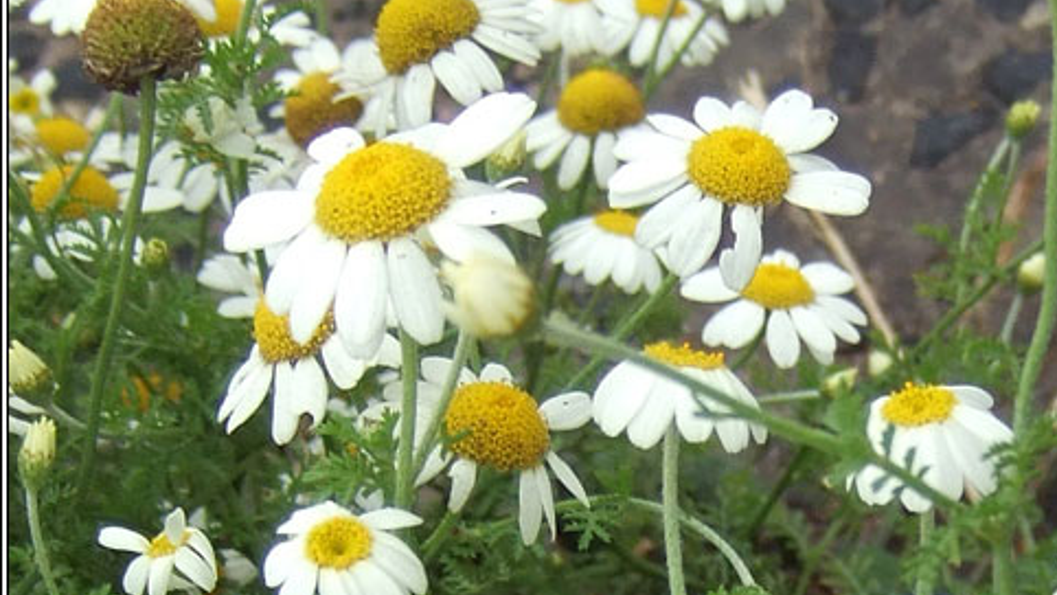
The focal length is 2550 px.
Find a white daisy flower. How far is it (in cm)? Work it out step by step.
Position in the image: (382, 225)
Endpoints: (266, 295), (533, 108)
Span in pixels = √((533 - 266)² + (295 - 108)²) = 326 px
True span ≈ 3.1 cm
Depth = focal length × true span / span in pixels = 2550 × 3.1 / 326 = 24.2 cm
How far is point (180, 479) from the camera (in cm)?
31.7
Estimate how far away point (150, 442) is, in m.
0.309
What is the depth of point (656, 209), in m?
0.261
